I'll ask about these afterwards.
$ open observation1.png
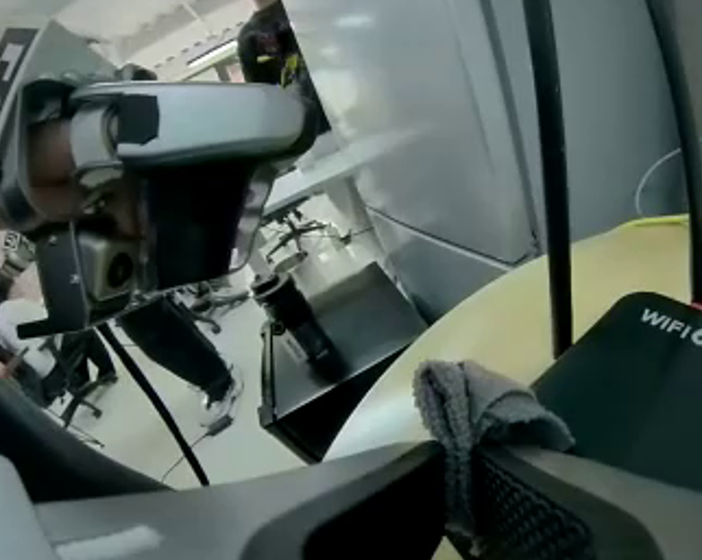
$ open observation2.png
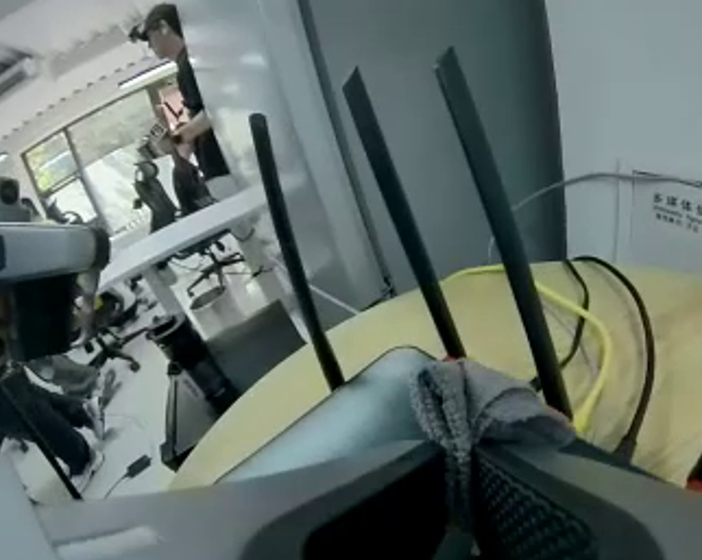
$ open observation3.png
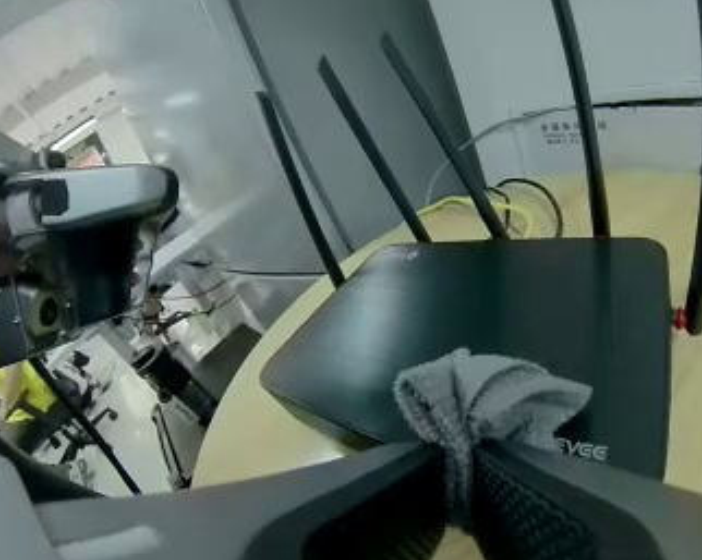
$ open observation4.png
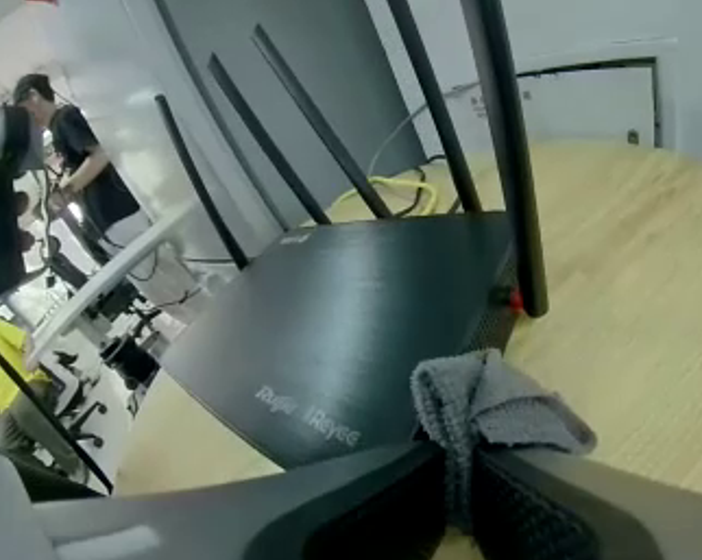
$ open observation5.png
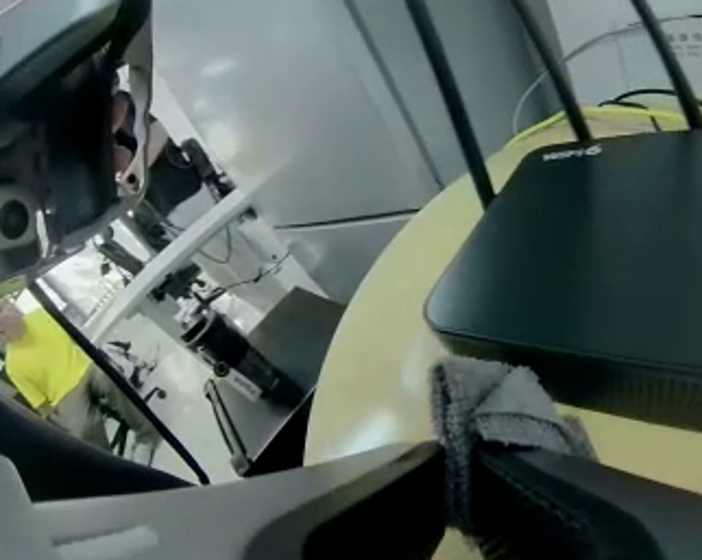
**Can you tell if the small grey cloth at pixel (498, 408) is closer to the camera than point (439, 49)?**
yes

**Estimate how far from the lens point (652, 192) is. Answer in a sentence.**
Point (652, 192) sits 105mm from the camera.

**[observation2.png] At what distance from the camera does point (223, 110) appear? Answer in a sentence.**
The z-distance from the camera to point (223, 110) is 575mm.

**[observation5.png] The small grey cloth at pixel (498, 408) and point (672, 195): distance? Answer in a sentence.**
As the crow flies, the small grey cloth at pixel (498, 408) to point (672, 195) is 123mm.

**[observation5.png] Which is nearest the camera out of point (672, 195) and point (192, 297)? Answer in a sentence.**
When point (672, 195) and point (192, 297) are compared by distance to the camera, the closer is point (672, 195).

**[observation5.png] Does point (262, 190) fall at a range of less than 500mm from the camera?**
no

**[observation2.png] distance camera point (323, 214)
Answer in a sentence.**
Point (323, 214) is at a depth of 382mm.

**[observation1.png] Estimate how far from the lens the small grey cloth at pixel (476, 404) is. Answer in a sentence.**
The range from the camera to the small grey cloth at pixel (476, 404) is 95mm.

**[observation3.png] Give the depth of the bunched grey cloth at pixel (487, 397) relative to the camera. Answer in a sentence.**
Measured from the camera, the bunched grey cloth at pixel (487, 397) is 94mm away.

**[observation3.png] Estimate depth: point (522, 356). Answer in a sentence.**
Point (522, 356) lies at roughly 137mm from the camera.

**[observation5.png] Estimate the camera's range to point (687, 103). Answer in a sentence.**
The camera's distance to point (687, 103) comes out to 113mm.

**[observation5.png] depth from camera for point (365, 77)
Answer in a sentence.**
The z-distance from the camera to point (365, 77) is 331mm.

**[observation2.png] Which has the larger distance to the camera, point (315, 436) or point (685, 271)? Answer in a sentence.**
For point (315, 436) versus point (685, 271), the deeper object is point (685, 271).

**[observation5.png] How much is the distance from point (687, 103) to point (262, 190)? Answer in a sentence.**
A string stretched from point (687, 103) to point (262, 190) would measure 684mm.

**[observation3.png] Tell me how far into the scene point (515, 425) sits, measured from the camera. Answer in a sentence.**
The range from the camera to point (515, 425) is 92mm.

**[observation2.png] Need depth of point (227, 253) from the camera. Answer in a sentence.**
The distance from the camera to point (227, 253) is 2925mm.

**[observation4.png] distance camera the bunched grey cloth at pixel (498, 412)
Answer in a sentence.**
From where the picture was taken, the bunched grey cloth at pixel (498, 412) is about 93mm away.

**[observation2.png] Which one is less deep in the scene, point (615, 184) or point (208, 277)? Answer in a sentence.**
Of point (615, 184) and point (208, 277), the lower depth value goes to point (615, 184).

